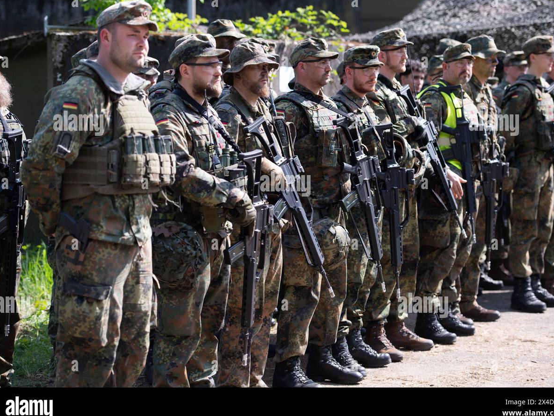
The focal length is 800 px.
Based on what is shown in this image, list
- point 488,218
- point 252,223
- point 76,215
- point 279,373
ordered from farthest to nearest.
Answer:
point 488,218 > point 279,373 > point 252,223 > point 76,215

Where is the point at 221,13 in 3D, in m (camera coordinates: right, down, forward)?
(-1.14, -4.03, 16.53)

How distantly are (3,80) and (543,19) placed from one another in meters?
10.0

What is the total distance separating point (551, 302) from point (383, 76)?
363 centimetres

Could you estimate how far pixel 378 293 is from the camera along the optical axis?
686 cm

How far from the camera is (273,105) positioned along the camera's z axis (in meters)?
5.57

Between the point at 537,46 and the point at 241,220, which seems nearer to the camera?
the point at 241,220

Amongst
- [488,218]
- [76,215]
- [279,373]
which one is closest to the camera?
[76,215]

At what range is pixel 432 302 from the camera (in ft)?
24.6

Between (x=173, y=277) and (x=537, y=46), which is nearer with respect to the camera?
(x=173, y=277)

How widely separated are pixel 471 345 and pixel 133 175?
4408 millimetres

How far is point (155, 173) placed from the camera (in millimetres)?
4202

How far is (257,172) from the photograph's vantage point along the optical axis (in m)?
5.02

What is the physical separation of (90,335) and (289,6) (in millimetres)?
13501

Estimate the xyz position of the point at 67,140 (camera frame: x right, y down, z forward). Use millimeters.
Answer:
(-1037, -332, 3958)

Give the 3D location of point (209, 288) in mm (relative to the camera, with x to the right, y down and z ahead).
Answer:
(-424, 504, 5022)

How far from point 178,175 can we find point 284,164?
3.52 feet

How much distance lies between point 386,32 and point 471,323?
2.95 metres

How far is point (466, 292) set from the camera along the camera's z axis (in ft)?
27.2

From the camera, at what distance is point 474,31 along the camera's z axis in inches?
526

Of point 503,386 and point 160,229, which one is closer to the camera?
point 160,229

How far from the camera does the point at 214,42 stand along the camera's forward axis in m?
4.96

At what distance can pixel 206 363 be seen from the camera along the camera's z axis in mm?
5031
